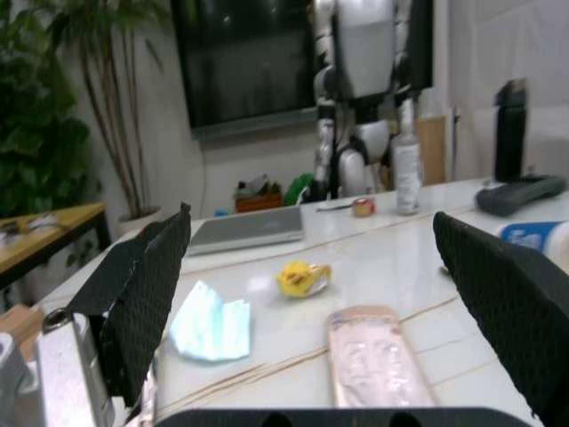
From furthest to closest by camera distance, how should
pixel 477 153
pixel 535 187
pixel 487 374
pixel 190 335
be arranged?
pixel 477 153
pixel 535 187
pixel 190 335
pixel 487 374

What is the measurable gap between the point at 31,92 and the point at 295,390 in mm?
2868

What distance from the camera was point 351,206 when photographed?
0.860 m

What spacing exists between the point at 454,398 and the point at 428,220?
1.538 ft

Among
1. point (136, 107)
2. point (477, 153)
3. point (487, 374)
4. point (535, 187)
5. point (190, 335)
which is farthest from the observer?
point (136, 107)

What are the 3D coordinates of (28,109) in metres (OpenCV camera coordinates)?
(-1.920, -0.600, 2.149)

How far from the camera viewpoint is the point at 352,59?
101.4cm

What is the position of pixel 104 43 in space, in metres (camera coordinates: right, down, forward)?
(-1.346, -0.979, 2.156)

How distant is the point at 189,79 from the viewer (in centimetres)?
236.2

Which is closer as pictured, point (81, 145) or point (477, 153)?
point (477, 153)

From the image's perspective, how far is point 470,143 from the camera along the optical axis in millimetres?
1967

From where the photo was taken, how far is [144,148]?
2.632 m

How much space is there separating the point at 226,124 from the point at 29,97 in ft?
4.964

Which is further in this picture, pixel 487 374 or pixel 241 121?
pixel 241 121

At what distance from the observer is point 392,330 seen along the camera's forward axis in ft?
1.379

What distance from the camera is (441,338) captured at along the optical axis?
1.311ft

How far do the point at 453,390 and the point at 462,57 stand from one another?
213.9 centimetres

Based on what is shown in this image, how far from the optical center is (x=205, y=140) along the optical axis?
2611mm

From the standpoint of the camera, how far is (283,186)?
269.1 cm

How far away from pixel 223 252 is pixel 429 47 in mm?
2235

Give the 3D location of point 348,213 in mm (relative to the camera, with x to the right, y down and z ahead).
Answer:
(196, -5, 850)

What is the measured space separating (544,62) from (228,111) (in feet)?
6.586
